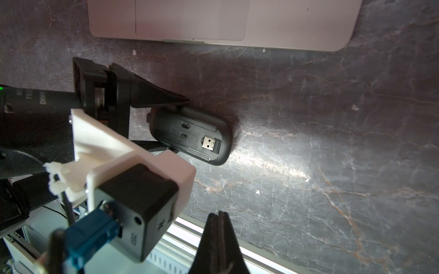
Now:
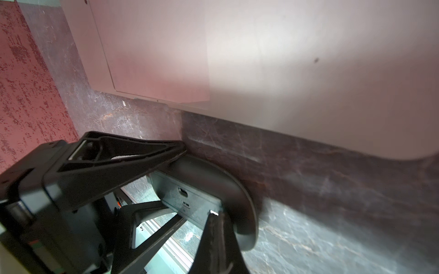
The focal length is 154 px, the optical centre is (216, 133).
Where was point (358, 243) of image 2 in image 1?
[317, 115]
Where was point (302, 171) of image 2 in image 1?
[292, 79]
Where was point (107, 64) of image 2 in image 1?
[134, 10]
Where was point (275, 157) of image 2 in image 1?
[277, 73]
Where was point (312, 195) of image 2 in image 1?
[296, 93]
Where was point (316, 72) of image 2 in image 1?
[306, 15]
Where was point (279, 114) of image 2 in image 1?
[287, 38]
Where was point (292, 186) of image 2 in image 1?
[286, 91]
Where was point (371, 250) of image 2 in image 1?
[323, 117]
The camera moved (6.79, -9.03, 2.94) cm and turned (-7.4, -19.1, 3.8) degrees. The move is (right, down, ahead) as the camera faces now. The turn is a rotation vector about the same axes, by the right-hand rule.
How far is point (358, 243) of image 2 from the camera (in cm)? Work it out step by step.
Same point in image 1: (317, 115)
Lens distortion: small, but non-square pixels can throw off triangulation
Estimated depth ≈ 7.5 cm
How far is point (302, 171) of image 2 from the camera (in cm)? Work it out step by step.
Same point in image 1: (292, 79)
Lens distortion: small
Corrected for the turn = (292, 79) rotated by (7.4, 19.1, -3.8) degrees = (375, 27)
Shift in y = 27 − 171 = -144 px
Pixels from centre = 27 − 133 = -106 px
Depth = (focal length × move down − pixels from centre × move ahead) ÷ shift = (154 × (-9.03) − (-106) × 2.94) ÷ (-144) = (-1390.62 − (-311.64)) ÷ (-144) = -1078.98 ÷ (-144) = 7.5 cm
